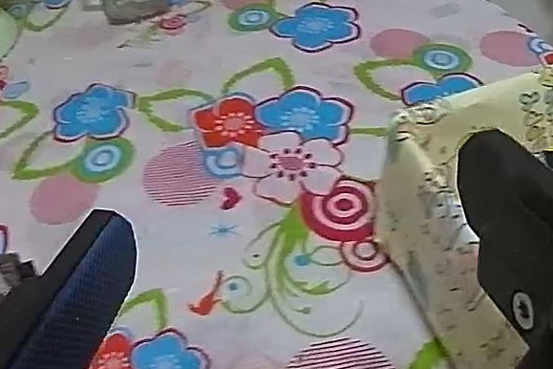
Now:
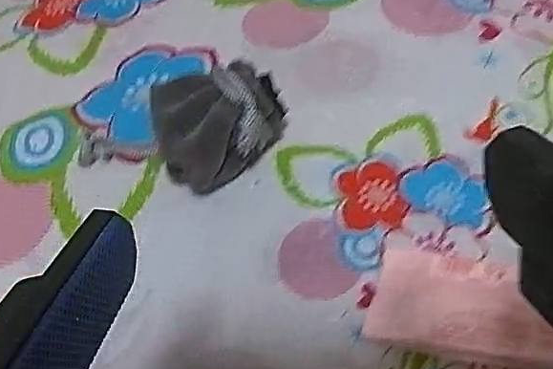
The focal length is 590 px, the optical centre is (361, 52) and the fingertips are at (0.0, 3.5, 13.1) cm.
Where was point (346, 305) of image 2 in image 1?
out of view
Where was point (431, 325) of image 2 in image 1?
out of view
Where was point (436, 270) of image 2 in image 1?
out of view
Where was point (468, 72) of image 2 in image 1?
[204, 243]
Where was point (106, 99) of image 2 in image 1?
out of view
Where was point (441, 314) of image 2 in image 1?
out of view
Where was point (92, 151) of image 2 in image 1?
out of view
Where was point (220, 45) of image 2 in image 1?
[11, 222]
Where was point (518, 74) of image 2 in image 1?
[247, 243]
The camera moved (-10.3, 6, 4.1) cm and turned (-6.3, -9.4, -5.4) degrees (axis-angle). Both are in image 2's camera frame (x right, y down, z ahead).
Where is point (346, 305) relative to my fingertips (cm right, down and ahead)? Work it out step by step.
Same point in image 1: out of view, so can't triangulate
Depth ≈ 20.5 cm
Right of the camera ≈ -0.6 cm
Down from the camera ≈ 9.4 cm
Offset = (right, down, depth) - fingertips = (-0.6, 9.4, 20.5) - (0.0, 3.5, 13.1) = (-0.6, 5.9, 7.4) cm
Between the fingers? no
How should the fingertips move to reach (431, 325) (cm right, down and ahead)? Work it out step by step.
Same point in image 1: out of view, so can't triangulate
Depth ≈ 18.7 cm
Right of the camera ≈ 2.4 cm
Down from the camera ≈ 9.4 cm
Offset = (right, down, depth) - fingertips = (2.4, 9.4, 18.7) - (0.0, 3.5, 13.1) = (2.4, 5.9, 5.6) cm
Between the fingers? no
